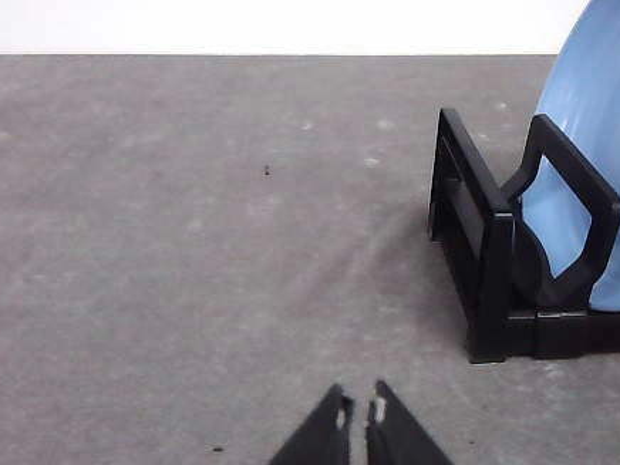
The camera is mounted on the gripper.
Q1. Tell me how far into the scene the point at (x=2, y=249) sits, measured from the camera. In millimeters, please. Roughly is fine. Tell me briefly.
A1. Around 391 mm.

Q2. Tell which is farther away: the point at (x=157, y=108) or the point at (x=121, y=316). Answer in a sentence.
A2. The point at (x=157, y=108) is further away.

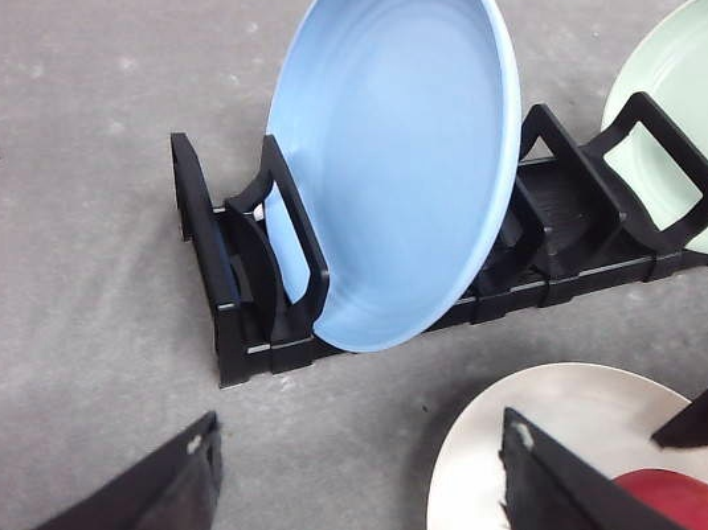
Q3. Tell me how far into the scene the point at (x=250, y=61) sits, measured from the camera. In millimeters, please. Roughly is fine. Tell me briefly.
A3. Around 520 mm.

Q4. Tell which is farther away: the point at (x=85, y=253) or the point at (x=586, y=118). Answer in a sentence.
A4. The point at (x=586, y=118) is further away.

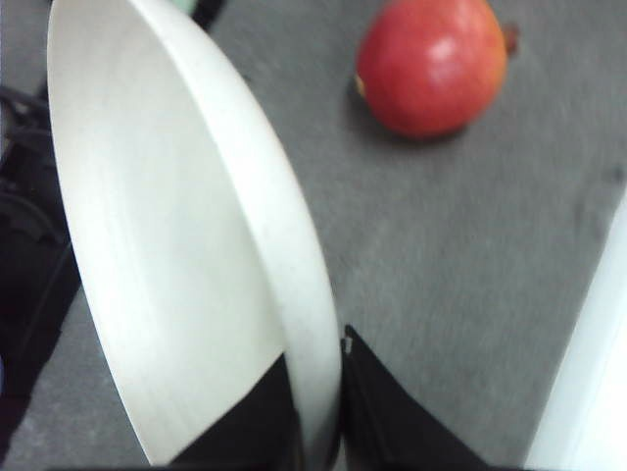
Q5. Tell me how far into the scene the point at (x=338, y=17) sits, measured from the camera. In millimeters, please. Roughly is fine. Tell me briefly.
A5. Around 325 mm.

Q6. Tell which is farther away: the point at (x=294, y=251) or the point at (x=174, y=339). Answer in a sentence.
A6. The point at (x=174, y=339) is further away.

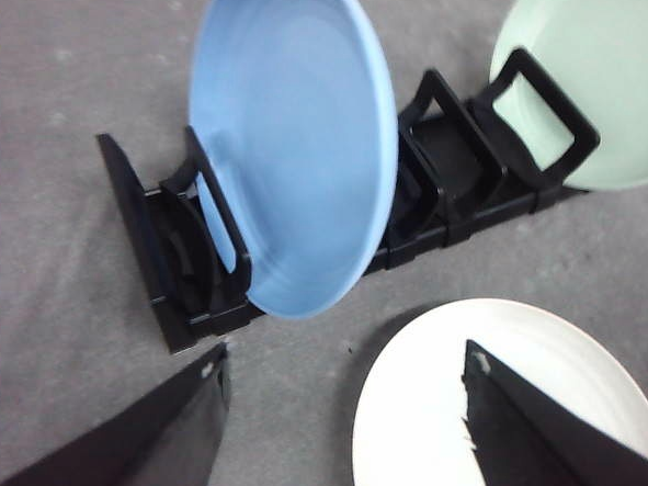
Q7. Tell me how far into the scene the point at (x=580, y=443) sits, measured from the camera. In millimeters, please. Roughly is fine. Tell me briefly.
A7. Around 80 mm.

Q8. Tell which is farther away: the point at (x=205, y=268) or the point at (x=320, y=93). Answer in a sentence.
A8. The point at (x=205, y=268) is further away.

